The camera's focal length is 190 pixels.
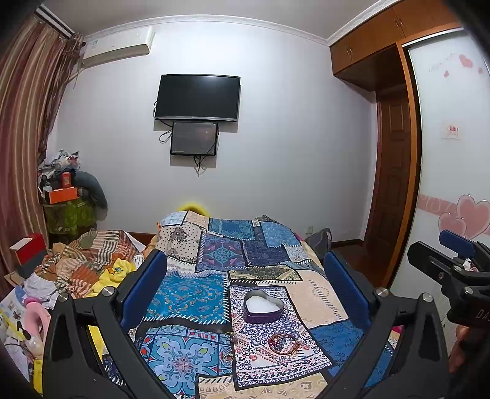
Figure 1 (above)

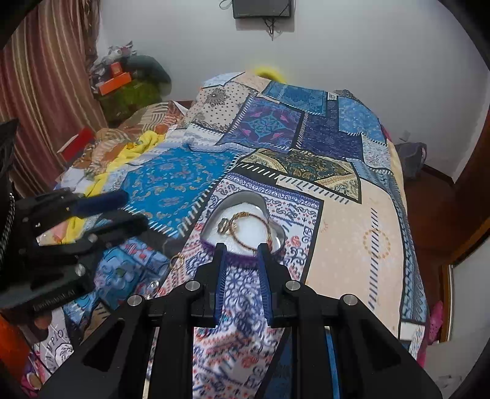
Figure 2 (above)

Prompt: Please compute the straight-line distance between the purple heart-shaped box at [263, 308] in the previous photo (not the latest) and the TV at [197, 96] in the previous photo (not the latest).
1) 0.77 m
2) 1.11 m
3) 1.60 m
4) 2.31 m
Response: 3) 1.60 m

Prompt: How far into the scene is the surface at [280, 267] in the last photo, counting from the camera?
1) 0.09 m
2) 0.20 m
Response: 1) 0.09 m

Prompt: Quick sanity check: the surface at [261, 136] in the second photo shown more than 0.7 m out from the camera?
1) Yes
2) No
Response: 2) No

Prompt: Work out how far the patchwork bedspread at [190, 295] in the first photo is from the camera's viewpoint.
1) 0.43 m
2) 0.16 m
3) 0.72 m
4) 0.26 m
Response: 1) 0.43 m

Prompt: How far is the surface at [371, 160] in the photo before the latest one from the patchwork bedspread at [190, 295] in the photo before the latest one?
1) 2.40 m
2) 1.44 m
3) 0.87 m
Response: 1) 2.40 m

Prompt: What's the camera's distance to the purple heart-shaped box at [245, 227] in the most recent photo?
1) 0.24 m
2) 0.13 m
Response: 1) 0.24 m

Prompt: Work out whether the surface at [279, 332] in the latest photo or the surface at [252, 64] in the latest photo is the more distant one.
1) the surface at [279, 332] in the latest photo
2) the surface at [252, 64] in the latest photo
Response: 2) the surface at [252, 64] in the latest photo

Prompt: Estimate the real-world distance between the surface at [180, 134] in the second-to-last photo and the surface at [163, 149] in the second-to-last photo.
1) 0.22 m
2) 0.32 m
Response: 1) 0.22 m

